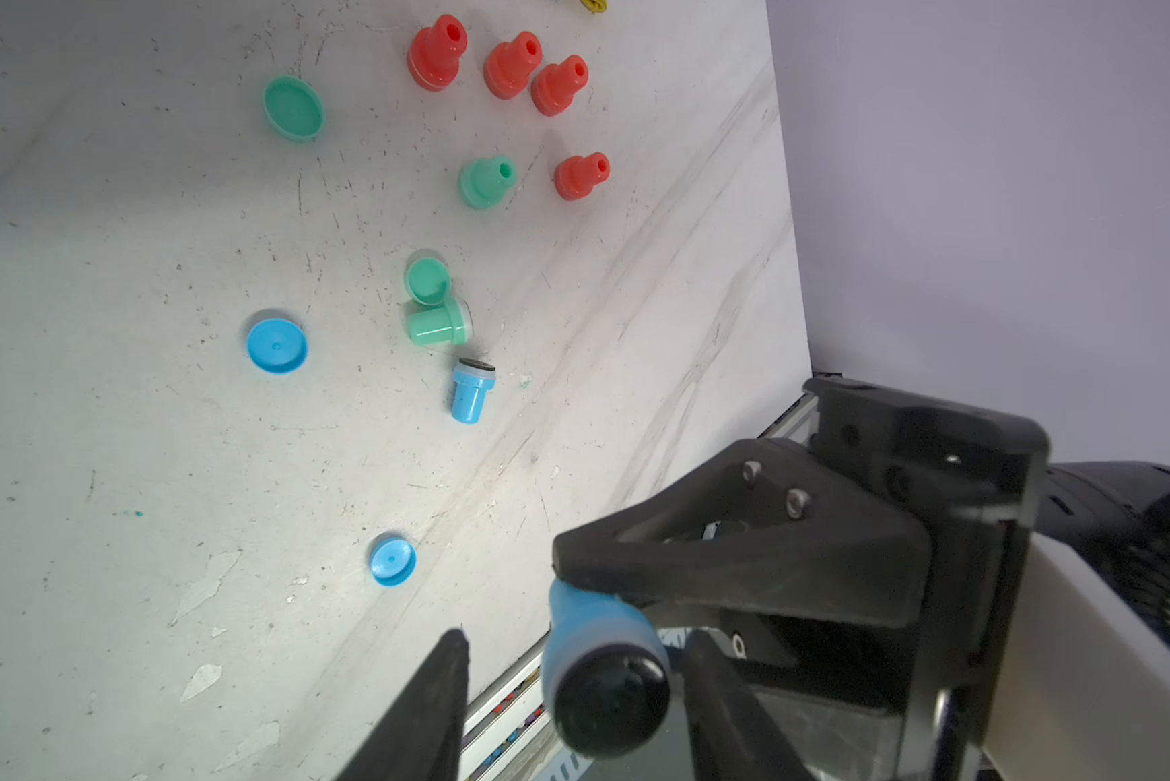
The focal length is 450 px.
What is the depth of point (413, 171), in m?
0.271
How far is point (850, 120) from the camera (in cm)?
50.7
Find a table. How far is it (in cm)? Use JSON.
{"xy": [122, 456], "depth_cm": 20.4}
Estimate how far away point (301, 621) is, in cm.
25.4
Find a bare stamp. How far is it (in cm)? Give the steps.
Location: (594, 628)
Edge pixels: (541, 665), (669, 680)
Apparent size = √((669 - 541)² + (680 - 665)²) = 129 px
Physical size ≈ 2.6 cm
Distance from the camera = focal length · physical size / apparent size = 450 · 2.6 / 129 = 9.1 cm
